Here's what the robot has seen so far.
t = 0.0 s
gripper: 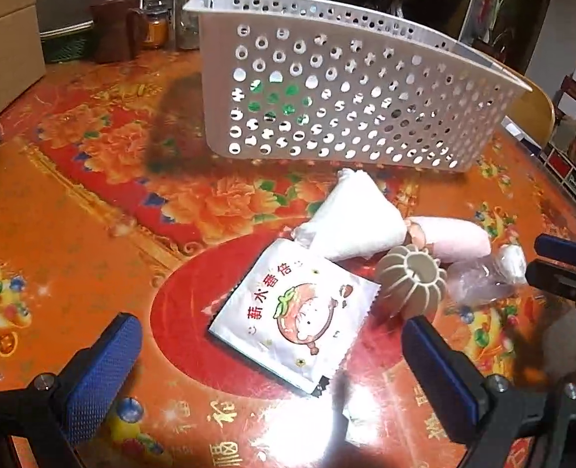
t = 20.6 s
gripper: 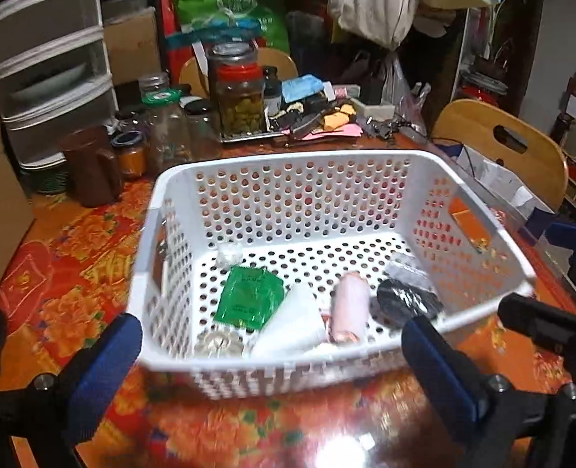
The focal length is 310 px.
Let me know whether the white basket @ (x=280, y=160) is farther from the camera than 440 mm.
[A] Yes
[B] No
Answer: [B]
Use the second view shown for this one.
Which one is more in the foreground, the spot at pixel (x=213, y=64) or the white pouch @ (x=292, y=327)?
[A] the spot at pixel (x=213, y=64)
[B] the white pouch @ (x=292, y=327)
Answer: [B]
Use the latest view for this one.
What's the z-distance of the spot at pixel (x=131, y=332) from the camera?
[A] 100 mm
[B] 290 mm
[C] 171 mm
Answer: [A]
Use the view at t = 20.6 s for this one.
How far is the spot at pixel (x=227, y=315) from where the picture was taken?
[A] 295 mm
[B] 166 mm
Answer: [A]
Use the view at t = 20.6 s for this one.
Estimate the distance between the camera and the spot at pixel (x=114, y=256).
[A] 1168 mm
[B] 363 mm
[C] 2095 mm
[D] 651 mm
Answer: [B]
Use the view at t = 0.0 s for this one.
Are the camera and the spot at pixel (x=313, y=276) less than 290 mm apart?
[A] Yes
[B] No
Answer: [A]
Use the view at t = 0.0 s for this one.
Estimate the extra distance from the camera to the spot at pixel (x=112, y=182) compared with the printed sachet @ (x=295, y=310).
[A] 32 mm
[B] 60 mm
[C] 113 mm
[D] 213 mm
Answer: [B]
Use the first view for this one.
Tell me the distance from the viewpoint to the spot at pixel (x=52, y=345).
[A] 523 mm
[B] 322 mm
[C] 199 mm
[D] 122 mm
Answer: [D]
